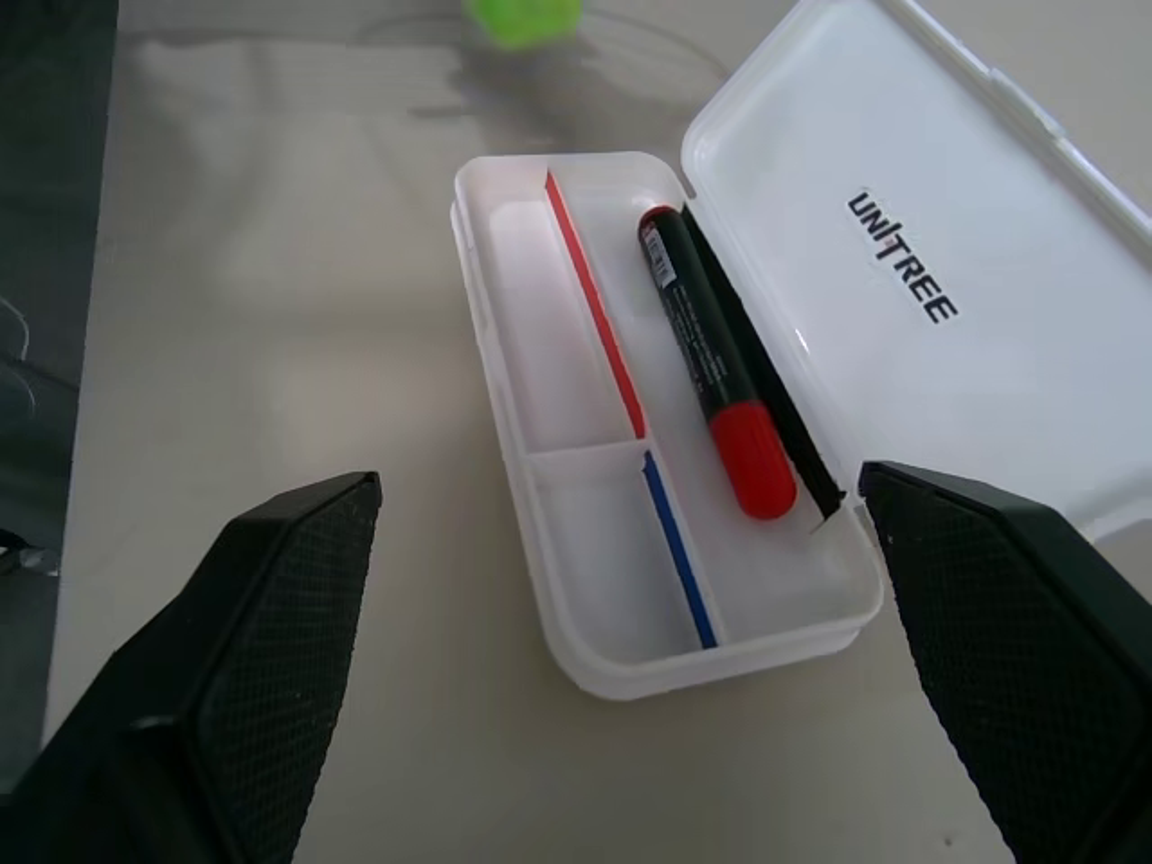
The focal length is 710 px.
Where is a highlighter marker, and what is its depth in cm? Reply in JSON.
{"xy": [742, 427], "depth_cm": 21.1}
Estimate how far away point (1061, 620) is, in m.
0.06
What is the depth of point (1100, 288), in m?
0.16
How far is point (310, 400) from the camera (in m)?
0.22
